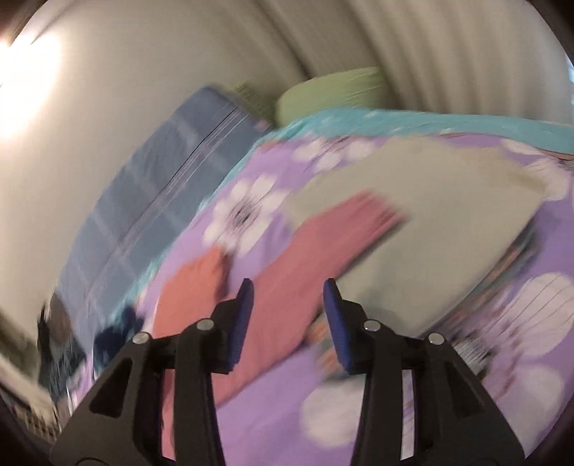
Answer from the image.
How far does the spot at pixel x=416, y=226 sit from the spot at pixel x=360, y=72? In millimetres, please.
Around 646 mm, point to point.
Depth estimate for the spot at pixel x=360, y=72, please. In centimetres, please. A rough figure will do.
Maybe 54 cm.
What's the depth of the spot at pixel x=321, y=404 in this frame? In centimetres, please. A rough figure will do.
14 cm from the camera.
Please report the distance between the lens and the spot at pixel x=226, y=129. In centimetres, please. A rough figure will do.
Roughly 91 cm from the viewpoint.
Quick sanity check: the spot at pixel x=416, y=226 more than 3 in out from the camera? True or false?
true
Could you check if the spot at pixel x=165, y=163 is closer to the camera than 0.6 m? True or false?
false
